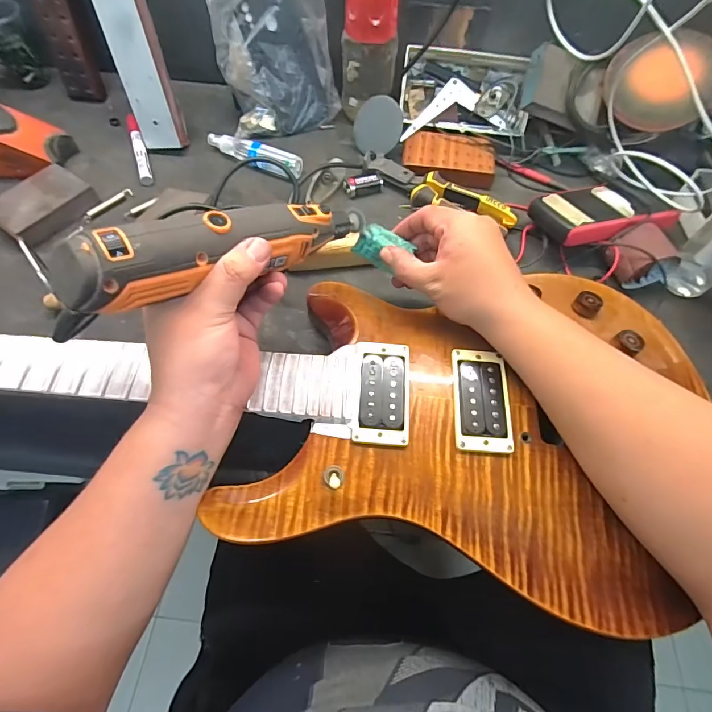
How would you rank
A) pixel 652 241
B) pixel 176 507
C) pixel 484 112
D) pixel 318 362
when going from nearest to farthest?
pixel 176 507 < pixel 318 362 < pixel 652 241 < pixel 484 112

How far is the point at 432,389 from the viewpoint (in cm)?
35.9

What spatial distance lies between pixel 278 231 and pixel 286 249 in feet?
0.051

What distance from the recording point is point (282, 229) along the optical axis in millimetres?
311

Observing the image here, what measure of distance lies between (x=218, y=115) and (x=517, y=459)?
0.624 m

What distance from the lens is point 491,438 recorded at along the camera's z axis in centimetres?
33.6

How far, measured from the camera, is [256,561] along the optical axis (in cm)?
51.3

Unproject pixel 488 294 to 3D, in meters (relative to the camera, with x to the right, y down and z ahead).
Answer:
(0.109, -0.051, 0.338)

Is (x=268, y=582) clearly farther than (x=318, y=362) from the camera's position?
Yes

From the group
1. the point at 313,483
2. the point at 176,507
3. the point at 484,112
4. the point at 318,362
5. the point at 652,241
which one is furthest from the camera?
the point at 484,112

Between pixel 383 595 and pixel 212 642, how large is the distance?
0.204m

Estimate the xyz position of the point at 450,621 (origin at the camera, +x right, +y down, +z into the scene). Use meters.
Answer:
(0.113, 0.315, 0.489)

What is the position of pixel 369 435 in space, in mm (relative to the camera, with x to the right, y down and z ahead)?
(11, 65, 335)

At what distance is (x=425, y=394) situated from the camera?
35.8 cm

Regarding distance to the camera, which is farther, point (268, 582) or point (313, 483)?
point (268, 582)

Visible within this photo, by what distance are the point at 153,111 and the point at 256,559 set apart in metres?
0.590

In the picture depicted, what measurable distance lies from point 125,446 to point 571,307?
0.416m

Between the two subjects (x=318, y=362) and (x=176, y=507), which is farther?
(x=318, y=362)

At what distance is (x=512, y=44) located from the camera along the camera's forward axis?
54.8cm

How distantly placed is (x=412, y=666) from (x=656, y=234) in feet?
1.687

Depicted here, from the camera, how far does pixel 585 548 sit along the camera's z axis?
31.4 centimetres

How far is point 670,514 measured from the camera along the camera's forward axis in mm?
265

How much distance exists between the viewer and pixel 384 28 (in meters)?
0.509
